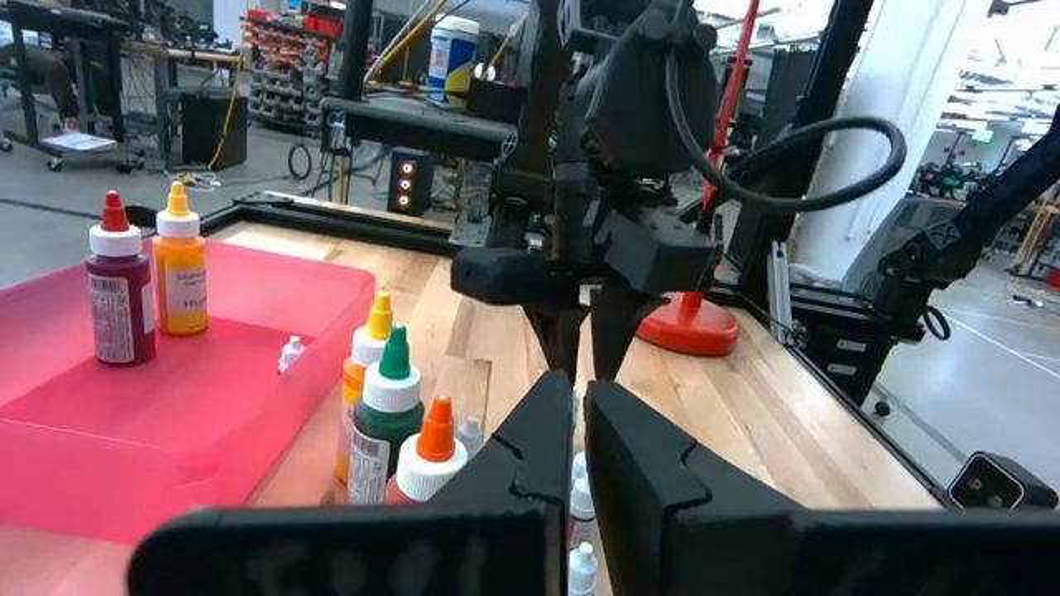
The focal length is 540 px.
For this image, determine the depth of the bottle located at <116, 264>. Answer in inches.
14.4 inches
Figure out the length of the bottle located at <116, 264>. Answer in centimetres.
12.6 centimetres
